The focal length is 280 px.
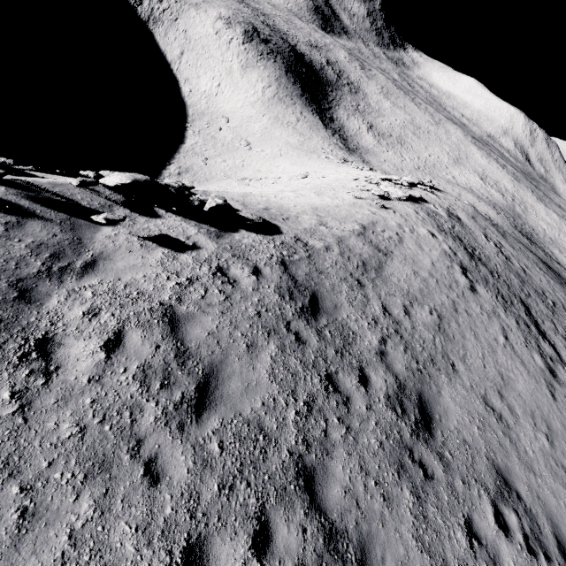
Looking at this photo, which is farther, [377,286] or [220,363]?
[377,286]

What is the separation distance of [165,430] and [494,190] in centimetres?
9957

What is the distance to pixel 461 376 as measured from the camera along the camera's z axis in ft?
30.5

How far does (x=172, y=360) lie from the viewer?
5.56m

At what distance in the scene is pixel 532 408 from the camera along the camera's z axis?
32.5 feet

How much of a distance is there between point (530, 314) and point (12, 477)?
20867 mm

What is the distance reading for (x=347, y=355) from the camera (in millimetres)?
7695

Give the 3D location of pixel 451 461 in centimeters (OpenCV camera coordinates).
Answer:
(412, 436, 692)

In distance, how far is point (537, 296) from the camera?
59.5 feet

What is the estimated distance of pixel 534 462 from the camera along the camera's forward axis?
8156 millimetres

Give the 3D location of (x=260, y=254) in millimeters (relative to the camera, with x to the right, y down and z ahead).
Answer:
(-743, -947, 9320)

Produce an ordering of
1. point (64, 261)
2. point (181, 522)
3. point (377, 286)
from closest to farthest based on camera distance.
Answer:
point (181, 522), point (64, 261), point (377, 286)

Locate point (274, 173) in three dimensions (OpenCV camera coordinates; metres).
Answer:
(-1.32, -17.17, 44.50)

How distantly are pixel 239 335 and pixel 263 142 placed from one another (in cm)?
5643

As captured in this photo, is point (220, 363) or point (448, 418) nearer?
point (220, 363)

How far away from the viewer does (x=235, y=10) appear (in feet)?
248

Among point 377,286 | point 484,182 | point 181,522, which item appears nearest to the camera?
point 181,522

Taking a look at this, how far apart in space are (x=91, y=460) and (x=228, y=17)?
91.1 meters

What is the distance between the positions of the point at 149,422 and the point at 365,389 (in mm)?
4987

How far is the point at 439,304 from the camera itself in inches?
465

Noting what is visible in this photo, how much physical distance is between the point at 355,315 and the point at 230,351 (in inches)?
176

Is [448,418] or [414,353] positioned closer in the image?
[448,418]

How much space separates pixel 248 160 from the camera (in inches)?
1969
